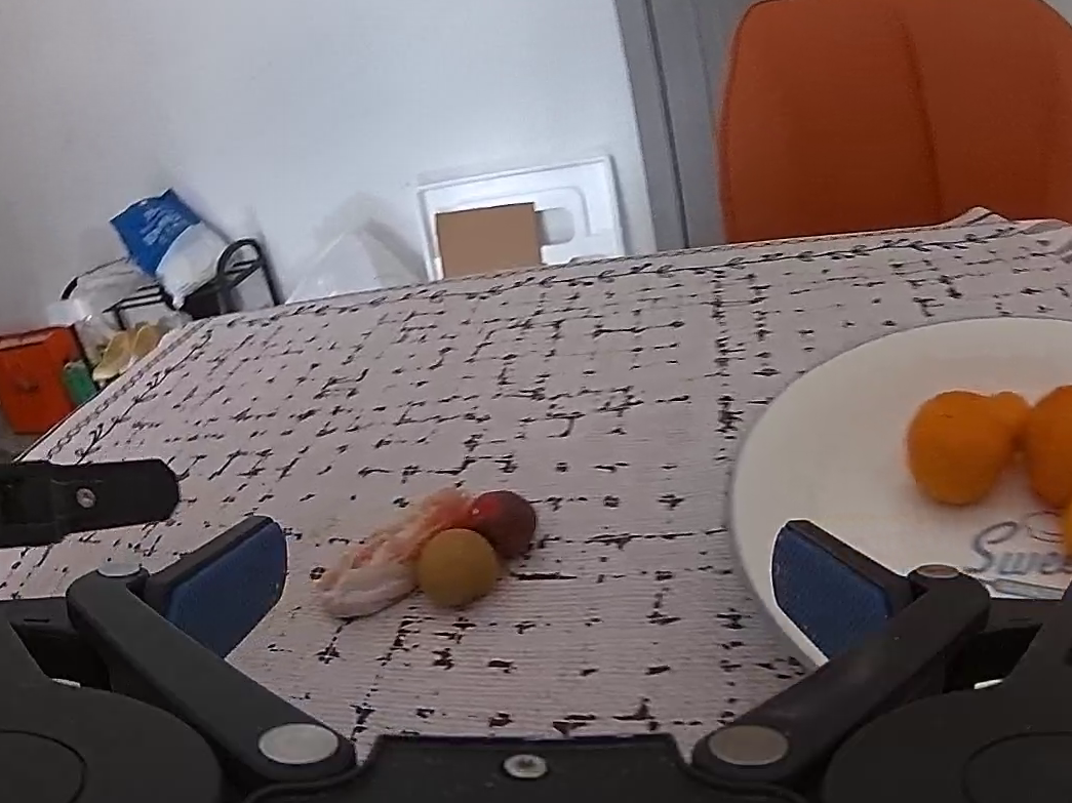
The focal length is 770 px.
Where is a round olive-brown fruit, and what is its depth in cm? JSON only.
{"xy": [458, 566], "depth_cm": 24.5}
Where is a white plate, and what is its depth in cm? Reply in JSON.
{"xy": [811, 402], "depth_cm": 25.7}
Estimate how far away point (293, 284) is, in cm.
198.9
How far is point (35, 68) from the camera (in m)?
1.813
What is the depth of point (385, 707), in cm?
21.5
